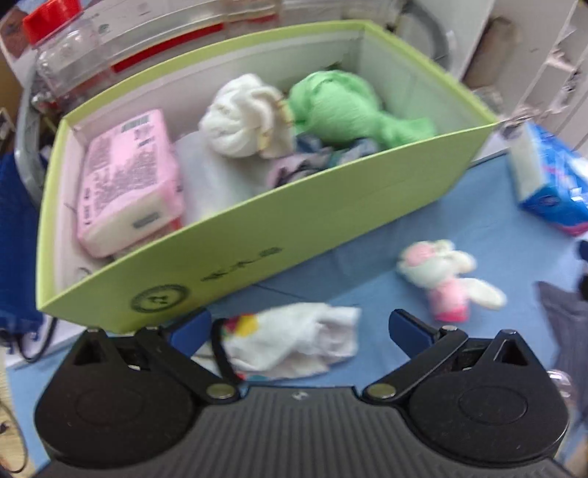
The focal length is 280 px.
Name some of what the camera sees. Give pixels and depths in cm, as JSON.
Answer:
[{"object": "light-green open cardboard box", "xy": [279, 217], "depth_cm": 11.4}, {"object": "bright green crumpled cloth", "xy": [342, 107], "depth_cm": 16.2}, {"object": "pink plastic-wrapped tissue pack", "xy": [129, 180], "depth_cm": 13.0}, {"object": "small white-and-pink plush rabbit", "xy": [448, 281], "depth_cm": 15.8}]

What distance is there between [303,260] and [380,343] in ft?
0.25

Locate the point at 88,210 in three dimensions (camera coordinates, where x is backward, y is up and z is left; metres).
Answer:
(-0.123, 0.020, 0.126)

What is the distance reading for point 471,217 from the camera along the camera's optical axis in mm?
206

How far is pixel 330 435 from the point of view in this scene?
0.149 feet

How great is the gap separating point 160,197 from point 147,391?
0.363ft

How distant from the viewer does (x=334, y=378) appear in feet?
0.53

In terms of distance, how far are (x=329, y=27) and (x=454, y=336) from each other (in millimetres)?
229

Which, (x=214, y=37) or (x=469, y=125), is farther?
(x=214, y=37)

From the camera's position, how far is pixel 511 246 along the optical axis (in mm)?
197

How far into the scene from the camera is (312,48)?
18.3 centimetres

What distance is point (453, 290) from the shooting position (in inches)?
6.15

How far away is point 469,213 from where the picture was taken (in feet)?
0.68

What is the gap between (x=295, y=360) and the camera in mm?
153

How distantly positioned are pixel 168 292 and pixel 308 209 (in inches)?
3.27

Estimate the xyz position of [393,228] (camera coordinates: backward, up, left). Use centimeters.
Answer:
(-20.0, 1.3, -6.9)

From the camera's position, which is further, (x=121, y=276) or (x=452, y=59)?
(x=452, y=59)

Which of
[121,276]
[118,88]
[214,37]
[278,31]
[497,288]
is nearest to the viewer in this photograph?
[121,276]
